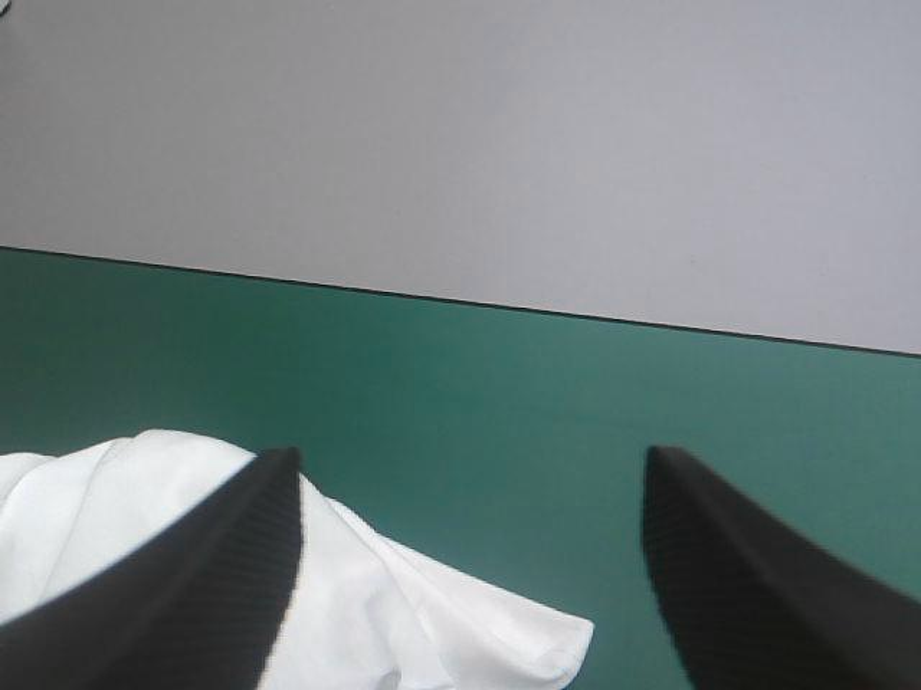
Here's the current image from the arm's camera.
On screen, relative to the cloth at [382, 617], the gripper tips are higher.
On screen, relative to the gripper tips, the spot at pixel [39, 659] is lower.
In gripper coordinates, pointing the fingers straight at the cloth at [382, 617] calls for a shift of 0.029 metres left and 0.120 metres down.
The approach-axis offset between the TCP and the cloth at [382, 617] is 0.097 metres.
